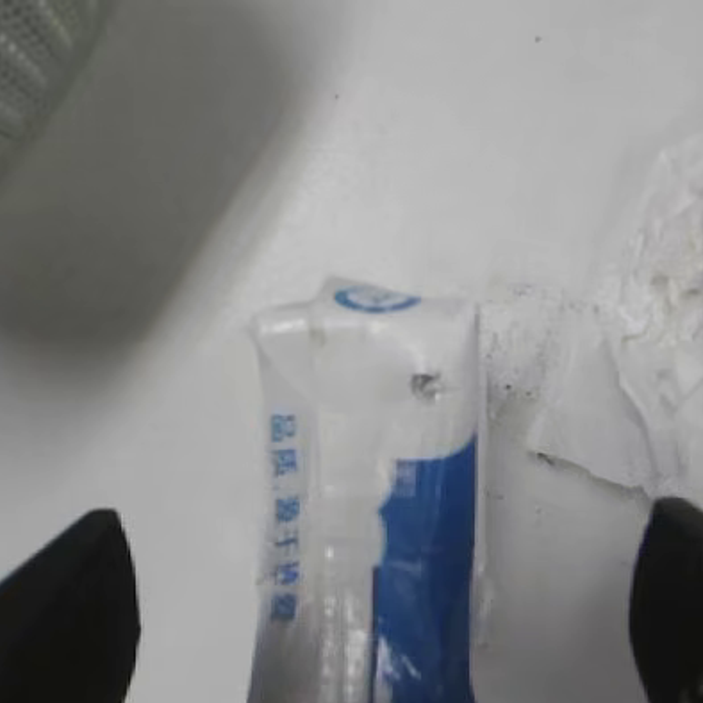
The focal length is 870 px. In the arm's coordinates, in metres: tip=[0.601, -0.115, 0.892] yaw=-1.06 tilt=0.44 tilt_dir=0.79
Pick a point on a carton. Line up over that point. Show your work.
Carton: at (366, 571)
Going straight down, the gripper lands at: (393, 568)
Error right in the picture ≈ -0.004 m
Error up in the picture ≈ -0.001 m
Picture right, in the arm's axes = (cos(yaw), sin(yaw)) = (cos(-1.06), sin(-1.06)) = (0.489, -0.872)
Picture up, in the arm's axes = (-sin(yaw), cos(yaw)) = (0.872, 0.489)
Move = error right × picture right + error up × picture up = -0.004 × (0.489, -0.872) + (-0.001) × (0.872, 0.489) = (-0.003, 0.003) m
Target = tip + move = (0.601, -0.115) + (-0.003, 0.003) = (0.598, -0.112) m
Distance to move = √((-0.003)² + 0.003²) = 0.004 m
Already lined up (within 0.02 m)? 0.004 < 0.02, so yes
